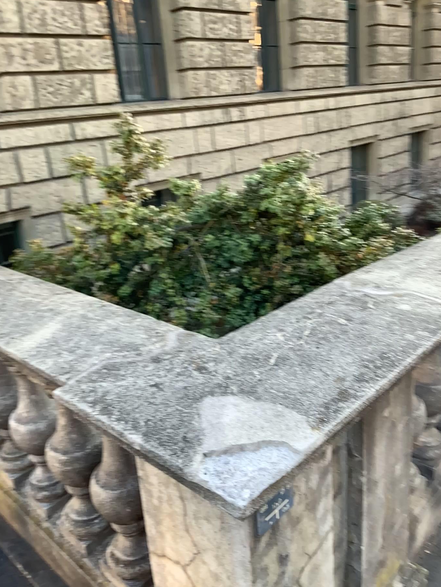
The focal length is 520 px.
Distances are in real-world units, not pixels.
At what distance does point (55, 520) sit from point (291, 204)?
70.2 inches

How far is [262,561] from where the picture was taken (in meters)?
1.04

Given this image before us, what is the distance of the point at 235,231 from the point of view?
300cm

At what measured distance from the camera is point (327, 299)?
143cm

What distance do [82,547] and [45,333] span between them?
0.89m

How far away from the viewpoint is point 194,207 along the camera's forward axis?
118 inches

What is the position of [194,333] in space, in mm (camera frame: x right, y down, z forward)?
(-68, 104, 1351)

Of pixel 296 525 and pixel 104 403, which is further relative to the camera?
pixel 296 525

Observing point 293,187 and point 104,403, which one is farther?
point 293,187

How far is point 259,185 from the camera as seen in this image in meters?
2.76

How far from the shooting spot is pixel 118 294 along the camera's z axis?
2783 mm

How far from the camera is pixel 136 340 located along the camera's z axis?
1262 mm

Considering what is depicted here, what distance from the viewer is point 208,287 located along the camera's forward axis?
2.82 metres

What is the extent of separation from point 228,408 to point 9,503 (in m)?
1.72

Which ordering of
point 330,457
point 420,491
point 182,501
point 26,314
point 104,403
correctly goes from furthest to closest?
point 420,491
point 26,314
point 330,457
point 182,501
point 104,403

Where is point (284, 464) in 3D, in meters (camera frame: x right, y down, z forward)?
(0.10, 0.28, 0.84)

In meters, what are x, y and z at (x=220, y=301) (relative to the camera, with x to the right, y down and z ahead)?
(0.00, 0.05, 2.83)

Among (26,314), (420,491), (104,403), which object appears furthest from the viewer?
(420,491)

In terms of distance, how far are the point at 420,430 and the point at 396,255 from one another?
0.68 meters

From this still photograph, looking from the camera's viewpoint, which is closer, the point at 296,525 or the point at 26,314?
the point at 296,525

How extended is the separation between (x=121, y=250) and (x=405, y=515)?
188 centimetres

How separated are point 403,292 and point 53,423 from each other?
4.23 ft

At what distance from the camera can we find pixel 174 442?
0.89m
